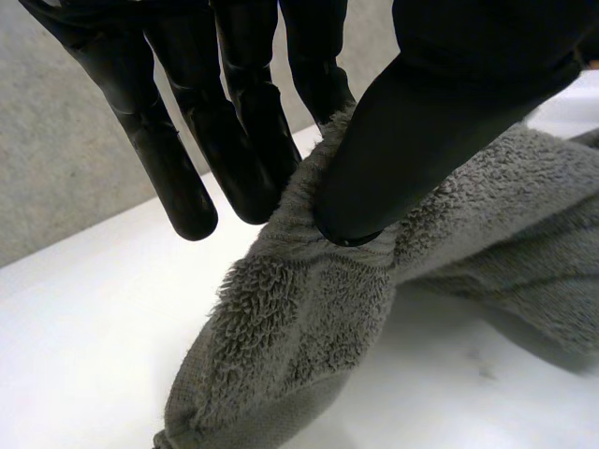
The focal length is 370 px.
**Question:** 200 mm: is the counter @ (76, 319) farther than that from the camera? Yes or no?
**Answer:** yes

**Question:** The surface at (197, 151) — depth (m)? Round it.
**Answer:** 0.76 m

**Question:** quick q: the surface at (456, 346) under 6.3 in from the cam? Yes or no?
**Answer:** no

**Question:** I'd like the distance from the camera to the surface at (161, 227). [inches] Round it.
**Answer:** 25 in

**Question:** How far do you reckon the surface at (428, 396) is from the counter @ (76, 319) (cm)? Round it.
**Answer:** 44 cm

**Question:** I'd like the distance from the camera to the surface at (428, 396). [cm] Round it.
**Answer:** 34 cm

